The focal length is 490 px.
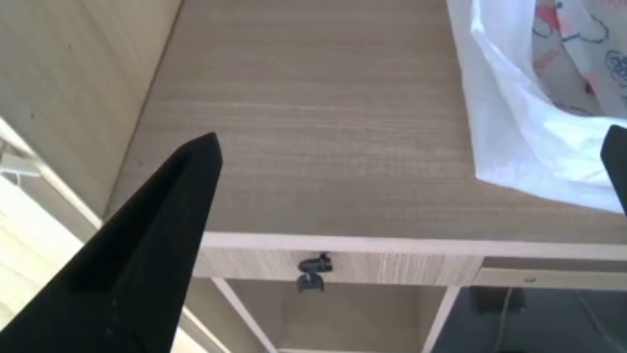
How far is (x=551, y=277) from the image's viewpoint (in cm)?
46.3

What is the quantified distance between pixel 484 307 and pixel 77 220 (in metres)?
0.852

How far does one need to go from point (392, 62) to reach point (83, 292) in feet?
1.389

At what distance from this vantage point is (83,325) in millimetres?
81

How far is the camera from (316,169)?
41.4cm

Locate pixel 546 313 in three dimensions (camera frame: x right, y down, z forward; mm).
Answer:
(478, 283, 996)

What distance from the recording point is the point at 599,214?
372 millimetres

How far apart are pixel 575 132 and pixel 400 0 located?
0.277 meters

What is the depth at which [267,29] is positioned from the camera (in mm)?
510

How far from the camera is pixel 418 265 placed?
45.3 cm

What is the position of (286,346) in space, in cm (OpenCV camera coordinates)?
(-4.8, 30.2, 90.2)

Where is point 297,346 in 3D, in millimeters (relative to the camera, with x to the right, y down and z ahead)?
(-29, 302, 900)

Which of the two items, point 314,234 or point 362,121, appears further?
point 362,121

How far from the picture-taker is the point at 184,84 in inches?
18.74

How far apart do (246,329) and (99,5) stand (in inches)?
22.98

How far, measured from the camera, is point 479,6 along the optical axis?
1.158 feet

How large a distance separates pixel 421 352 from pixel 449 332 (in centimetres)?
16.7

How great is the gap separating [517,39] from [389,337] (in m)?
0.645

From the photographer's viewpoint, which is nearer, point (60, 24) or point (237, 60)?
point (60, 24)

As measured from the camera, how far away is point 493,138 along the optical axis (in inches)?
13.83

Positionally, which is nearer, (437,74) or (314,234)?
(314,234)

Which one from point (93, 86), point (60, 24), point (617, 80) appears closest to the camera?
point (60, 24)

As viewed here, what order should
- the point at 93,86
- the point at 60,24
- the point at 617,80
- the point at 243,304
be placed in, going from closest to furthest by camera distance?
the point at 60,24 → the point at 93,86 → the point at 617,80 → the point at 243,304
